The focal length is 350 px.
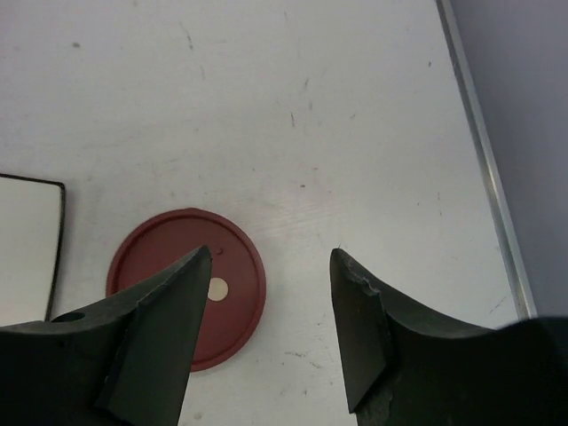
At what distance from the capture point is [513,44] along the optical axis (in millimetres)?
352

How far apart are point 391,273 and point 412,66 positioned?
228 mm

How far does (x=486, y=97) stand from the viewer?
15.54 inches

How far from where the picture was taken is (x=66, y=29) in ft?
1.142

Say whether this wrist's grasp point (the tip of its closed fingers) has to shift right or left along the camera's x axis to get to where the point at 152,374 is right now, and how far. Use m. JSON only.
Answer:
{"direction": "left", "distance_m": 0.026}

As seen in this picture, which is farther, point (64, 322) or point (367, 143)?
point (367, 143)

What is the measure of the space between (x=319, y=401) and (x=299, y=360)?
0.043 meters

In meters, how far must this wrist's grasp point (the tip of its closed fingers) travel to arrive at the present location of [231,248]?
0.184

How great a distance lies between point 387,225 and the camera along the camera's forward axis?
354mm

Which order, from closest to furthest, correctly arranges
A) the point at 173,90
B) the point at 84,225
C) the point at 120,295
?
the point at 120,295 → the point at 84,225 → the point at 173,90

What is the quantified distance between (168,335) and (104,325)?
32 millimetres

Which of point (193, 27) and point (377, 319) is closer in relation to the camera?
point (377, 319)

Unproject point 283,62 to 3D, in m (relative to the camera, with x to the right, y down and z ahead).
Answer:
(-0.001, -0.165, 0.366)

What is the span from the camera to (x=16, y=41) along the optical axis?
0.342 meters

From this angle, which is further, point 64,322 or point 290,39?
point 290,39

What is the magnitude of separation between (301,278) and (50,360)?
29.7 centimetres

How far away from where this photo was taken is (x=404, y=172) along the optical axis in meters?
0.363

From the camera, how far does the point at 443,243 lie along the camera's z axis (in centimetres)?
35.7

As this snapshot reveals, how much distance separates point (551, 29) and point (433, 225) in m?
0.205

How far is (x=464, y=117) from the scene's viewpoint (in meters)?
0.379

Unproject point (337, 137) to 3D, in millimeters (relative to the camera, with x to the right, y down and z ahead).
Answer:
(56, -84, 361)

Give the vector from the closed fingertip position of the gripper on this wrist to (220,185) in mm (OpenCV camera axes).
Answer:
(-57, -49, 194)

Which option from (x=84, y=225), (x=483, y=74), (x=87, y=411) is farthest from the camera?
(x=483, y=74)

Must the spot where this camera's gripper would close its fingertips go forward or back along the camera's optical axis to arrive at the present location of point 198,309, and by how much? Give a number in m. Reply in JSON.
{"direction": "back", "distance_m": 0.021}

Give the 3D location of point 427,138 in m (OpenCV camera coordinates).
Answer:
(0.153, -0.085, 0.370)

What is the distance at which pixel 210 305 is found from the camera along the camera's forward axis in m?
0.320

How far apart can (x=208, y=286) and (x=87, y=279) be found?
234 mm
